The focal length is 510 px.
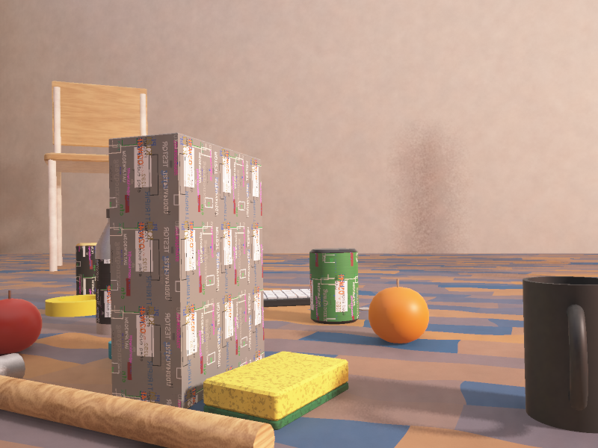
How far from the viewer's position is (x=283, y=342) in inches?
25.15

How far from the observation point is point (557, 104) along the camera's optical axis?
2598 mm

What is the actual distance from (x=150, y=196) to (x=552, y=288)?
30.4 cm

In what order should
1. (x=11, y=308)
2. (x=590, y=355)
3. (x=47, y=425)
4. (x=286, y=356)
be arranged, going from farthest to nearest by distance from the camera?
(x=11, y=308)
(x=286, y=356)
(x=47, y=425)
(x=590, y=355)

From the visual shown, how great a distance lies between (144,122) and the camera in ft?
8.168

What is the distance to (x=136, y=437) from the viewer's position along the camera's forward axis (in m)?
0.331

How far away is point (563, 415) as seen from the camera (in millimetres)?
349

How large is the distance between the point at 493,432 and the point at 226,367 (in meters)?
0.232

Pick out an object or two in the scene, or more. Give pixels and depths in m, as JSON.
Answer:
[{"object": "mug", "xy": [555, 352], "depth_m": 0.352}, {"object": "can", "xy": [334, 285], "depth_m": 0.751}, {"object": "sponge", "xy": [276, 387], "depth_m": 0.369}]

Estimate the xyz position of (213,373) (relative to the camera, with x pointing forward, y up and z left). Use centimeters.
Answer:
(44.3, -13.0, 7.4)

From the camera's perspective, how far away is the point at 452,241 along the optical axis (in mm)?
2793

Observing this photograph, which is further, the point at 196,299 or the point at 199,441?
the point at 196,299

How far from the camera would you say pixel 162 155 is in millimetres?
401

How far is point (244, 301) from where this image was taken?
505 mm

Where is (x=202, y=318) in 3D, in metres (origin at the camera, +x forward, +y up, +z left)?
(0.428, -0.079, 0.080)

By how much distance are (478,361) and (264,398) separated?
272 mm

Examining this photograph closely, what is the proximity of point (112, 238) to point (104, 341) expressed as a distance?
0.990 feet

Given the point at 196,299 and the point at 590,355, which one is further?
the point at 196,299
